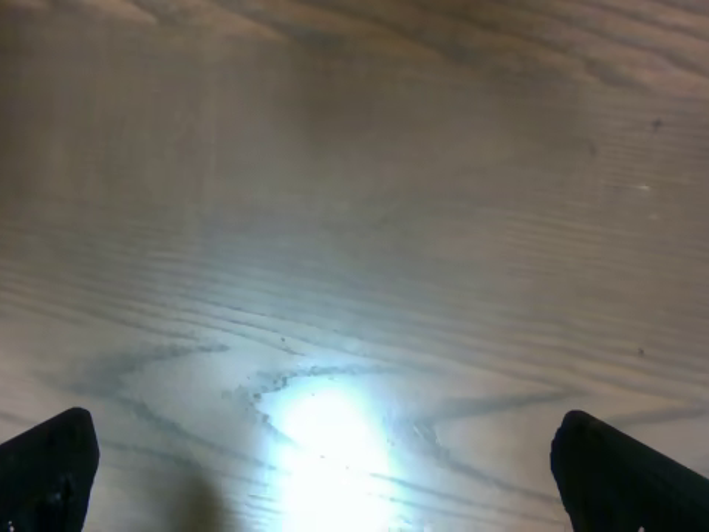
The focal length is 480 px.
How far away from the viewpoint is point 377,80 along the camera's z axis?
27.2cm

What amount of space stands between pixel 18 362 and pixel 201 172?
0.560 feet

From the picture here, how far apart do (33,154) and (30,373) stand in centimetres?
13.7

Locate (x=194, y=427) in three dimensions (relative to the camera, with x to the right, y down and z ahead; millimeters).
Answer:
(-103, 104, 301)

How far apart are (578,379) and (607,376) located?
0.72 inches

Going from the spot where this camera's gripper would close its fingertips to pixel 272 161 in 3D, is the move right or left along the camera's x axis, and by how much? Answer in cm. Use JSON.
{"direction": "left", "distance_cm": 4.0}

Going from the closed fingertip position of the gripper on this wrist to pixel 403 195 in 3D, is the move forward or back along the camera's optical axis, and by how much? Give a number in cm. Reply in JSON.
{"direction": "forward", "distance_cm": 18.9}

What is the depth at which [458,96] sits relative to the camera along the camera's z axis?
276 mm

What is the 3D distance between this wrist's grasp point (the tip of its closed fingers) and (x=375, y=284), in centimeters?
19.9

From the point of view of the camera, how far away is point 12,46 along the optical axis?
0.257 m

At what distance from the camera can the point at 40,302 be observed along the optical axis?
0.927 feet

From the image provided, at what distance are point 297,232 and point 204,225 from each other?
0.056 m

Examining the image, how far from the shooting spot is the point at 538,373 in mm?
306

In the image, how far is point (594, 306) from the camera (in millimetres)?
301

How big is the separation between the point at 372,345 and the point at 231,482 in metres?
0.132

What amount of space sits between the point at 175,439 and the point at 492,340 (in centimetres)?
21.1

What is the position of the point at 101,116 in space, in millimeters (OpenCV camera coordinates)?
(-147, -87, 267)

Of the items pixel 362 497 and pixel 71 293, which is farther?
pixel 362 497

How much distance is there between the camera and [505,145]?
28.2 centimetres

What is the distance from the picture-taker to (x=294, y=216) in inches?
11.12

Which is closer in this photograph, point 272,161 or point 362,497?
point 272,161

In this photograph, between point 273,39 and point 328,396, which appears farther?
point 328,396

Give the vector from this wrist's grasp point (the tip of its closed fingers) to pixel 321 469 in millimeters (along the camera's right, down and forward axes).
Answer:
(-14, 98, 215)

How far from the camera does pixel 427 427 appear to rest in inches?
12.13

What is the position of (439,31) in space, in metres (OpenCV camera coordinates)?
(0.047, -0.130, 0.270)
